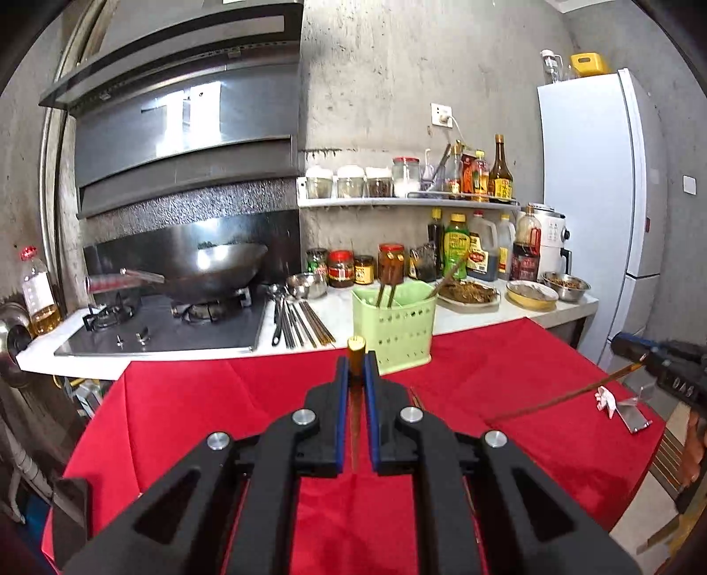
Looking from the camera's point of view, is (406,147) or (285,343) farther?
(406,147)

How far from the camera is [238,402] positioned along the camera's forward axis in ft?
1.27

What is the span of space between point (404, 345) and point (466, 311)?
1.054 ft

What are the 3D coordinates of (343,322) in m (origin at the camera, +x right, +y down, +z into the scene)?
(-0.023, 0.060, 0.666)

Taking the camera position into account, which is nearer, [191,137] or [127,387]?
[127,387]

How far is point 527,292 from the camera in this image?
71.1 centimetres

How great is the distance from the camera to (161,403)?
35.9cm

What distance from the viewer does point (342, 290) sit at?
87.8cm

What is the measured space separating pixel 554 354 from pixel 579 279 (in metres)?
0.55

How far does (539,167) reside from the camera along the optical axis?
3.086 ft

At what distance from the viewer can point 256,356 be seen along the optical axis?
0.51 m

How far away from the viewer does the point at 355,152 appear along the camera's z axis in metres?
0.81

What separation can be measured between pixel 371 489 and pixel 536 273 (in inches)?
36.02

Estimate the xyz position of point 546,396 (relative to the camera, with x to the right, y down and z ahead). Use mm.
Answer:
(334, 170, 359)

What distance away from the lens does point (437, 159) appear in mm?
773

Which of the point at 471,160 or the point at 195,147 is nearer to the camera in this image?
the point at 195,147

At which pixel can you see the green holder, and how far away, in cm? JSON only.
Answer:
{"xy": [393, 327], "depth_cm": 43.8}

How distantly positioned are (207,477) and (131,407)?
480mm
